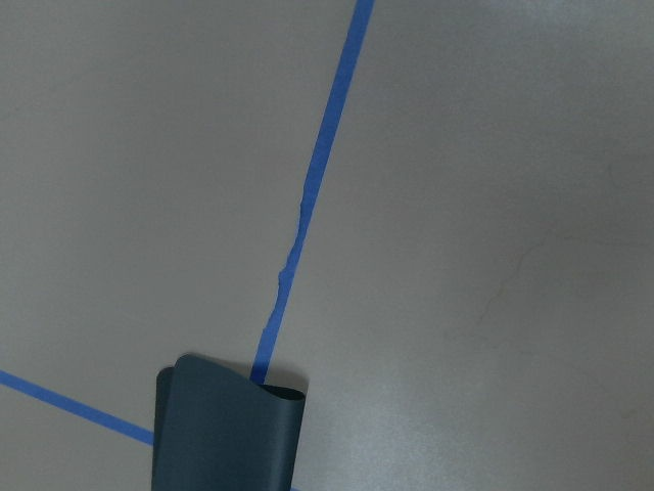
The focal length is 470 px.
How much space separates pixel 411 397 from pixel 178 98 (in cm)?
23.5

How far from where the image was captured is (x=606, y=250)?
0.26m

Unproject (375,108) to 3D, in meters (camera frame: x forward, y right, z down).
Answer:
(0.273, 0.028, -0.078)

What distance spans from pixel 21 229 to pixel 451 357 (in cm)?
30.0

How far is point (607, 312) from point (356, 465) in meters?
0.18

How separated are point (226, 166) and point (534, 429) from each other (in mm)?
244

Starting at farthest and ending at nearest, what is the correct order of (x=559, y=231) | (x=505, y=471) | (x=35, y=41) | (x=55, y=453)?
(x=55, y=453)
(x=35, y=41)
(x=505, y=471)
(x=559, y=231)

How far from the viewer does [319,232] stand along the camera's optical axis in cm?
28.8

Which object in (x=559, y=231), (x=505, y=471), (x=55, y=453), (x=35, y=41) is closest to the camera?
(x=559, y=231)

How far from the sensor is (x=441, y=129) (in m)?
0.27

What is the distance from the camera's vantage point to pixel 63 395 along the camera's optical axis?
33.5cm

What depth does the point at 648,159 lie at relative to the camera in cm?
25.1

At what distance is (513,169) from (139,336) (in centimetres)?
25.9

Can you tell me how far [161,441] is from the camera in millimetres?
317

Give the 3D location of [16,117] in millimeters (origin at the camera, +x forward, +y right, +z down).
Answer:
(317, -210, -86)

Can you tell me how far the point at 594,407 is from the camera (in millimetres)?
270

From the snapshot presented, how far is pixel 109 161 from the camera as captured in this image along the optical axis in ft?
1.01

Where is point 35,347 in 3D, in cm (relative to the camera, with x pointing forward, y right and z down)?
(33.5, -20.8, 7.4)

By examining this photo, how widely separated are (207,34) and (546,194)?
8.66 inches

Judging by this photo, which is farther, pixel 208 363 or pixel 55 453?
pixel 55 453

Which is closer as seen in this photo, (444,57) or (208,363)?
(444,57)

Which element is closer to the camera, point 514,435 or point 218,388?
point 514,435

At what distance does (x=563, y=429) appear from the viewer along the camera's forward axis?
0.902ft
